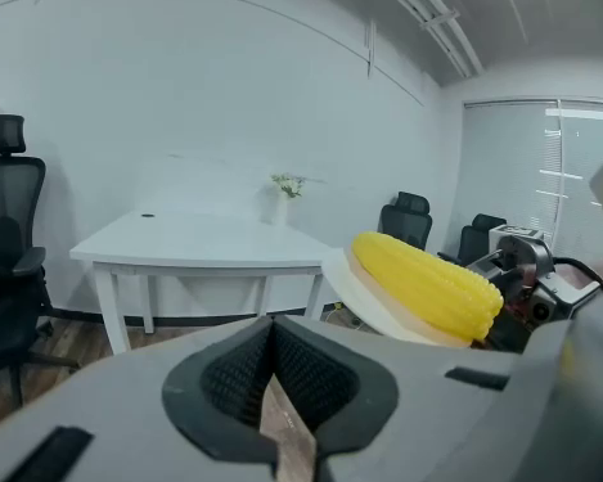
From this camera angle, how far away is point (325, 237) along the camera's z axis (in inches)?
60.02

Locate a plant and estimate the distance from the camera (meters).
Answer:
(283, 201), 1.103 meters

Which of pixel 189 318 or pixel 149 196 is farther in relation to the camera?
pixel 189 318

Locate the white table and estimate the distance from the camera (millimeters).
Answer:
[199,238], 640 millimeters

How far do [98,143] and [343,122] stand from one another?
5.214 feet

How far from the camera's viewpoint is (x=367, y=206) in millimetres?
1656

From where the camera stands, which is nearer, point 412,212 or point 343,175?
point 343,175

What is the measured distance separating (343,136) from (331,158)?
21.1cm

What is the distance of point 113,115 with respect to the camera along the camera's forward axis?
0.600 metres

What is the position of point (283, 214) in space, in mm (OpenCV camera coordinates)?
(-103, -157, 1121)

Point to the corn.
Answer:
(426, 279)

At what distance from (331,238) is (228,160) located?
3.160ft

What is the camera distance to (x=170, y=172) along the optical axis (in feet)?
2.809

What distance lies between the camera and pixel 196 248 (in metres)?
0.538

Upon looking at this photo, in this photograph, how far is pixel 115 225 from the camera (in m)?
0.543

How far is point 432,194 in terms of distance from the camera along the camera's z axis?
2208 mm

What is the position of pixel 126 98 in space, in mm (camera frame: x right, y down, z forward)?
(-889, -741, 605)

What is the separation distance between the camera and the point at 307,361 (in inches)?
3.19

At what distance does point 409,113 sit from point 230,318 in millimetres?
2461

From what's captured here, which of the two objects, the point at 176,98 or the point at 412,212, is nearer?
the point at 176,98
